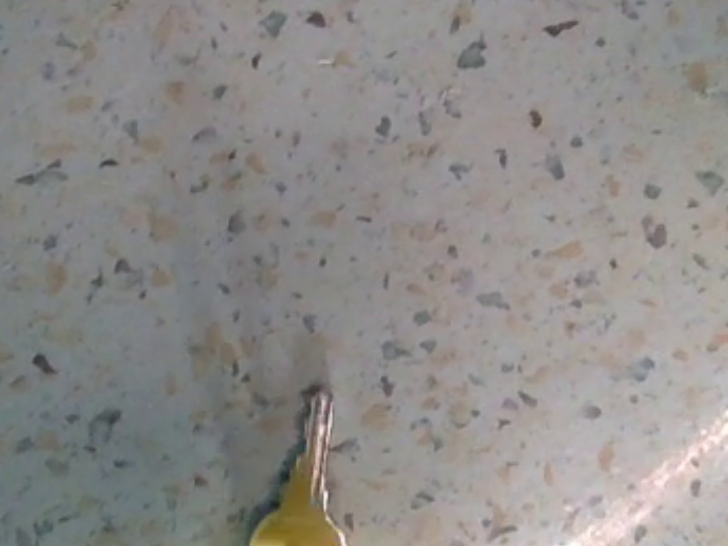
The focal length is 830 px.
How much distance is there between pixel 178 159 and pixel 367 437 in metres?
0.046

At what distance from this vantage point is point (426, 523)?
0.117 meters

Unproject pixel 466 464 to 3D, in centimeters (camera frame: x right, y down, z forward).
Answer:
(1.4, 2.7, 11.7)

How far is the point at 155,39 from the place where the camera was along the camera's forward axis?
109 millimetres

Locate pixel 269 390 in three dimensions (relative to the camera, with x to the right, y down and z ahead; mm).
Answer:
(-13, 16, 114)

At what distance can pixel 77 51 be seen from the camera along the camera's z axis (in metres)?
0.108

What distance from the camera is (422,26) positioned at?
113 mm

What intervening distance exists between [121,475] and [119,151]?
4.5 cm

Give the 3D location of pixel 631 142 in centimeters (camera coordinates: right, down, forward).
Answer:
(3.5, -1.7, 11.7)

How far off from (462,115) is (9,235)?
0.064m

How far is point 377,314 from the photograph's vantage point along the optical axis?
0.115 m

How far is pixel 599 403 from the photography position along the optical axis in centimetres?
11.8

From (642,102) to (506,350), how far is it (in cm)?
3.7

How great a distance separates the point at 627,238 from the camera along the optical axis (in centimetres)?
11.7

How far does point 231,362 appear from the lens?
0.370 ft

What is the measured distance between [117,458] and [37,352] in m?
0.019

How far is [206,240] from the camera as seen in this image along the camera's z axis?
0.366ft
